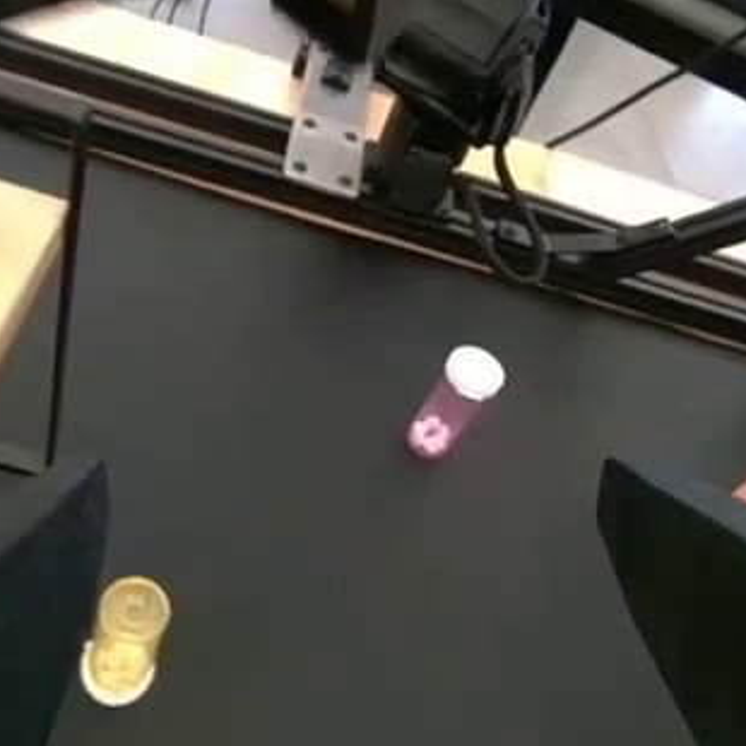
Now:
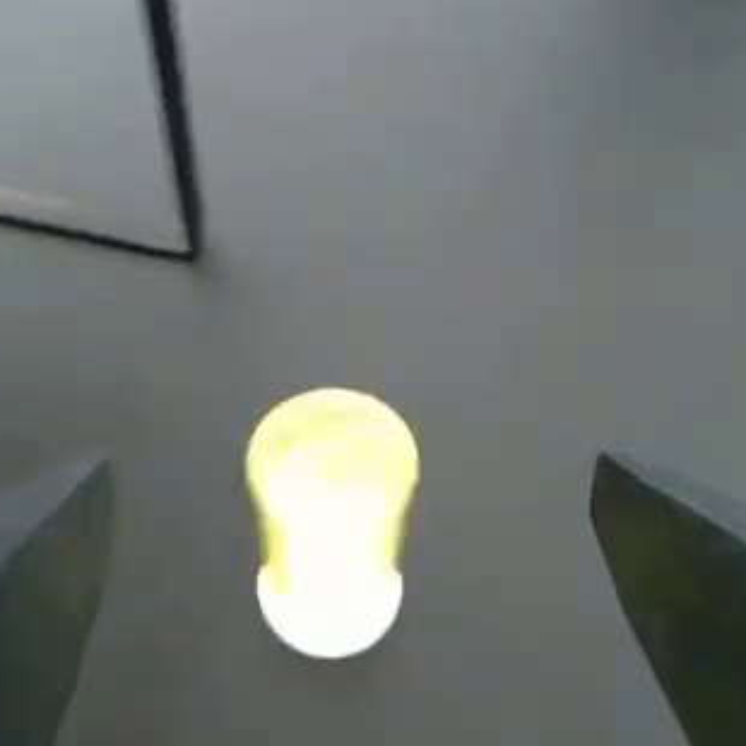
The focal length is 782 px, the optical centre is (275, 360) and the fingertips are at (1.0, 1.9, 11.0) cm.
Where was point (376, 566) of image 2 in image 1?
[148, 660]
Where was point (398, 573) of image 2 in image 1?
[154, 664]
